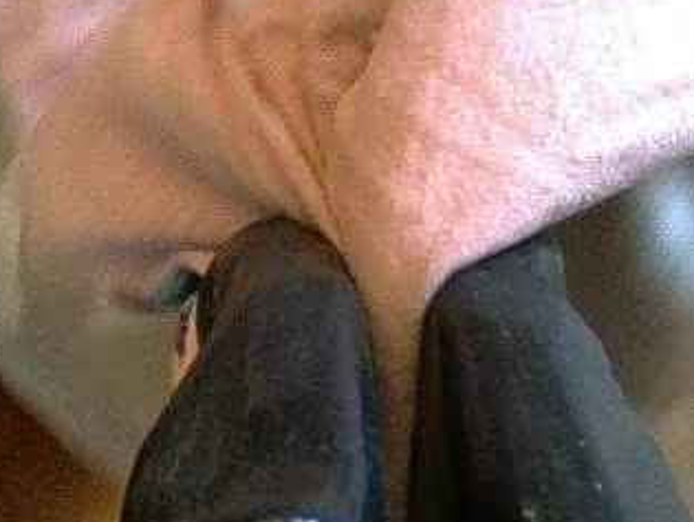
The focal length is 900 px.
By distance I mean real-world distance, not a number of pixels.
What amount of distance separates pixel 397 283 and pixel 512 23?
2.2 centimetres

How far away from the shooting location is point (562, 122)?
2.74 inches

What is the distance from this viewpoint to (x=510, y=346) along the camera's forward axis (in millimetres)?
62

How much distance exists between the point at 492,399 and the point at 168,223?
57 mm

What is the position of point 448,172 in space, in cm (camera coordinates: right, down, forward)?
(0.8, -0.7, 6.9)

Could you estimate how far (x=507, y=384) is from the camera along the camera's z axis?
0.198 ft

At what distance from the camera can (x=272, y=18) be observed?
0.298 ft

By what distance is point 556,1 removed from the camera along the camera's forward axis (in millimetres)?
70

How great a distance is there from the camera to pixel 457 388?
0.062m

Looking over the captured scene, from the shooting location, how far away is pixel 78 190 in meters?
0.117

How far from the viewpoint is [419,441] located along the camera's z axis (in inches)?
2.70

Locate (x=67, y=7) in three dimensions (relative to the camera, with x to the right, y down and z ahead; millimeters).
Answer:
(-36, -32, 117)

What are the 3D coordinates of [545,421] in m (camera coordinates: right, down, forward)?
(0.013, 0.011, 0.058)

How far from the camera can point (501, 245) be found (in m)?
0.069
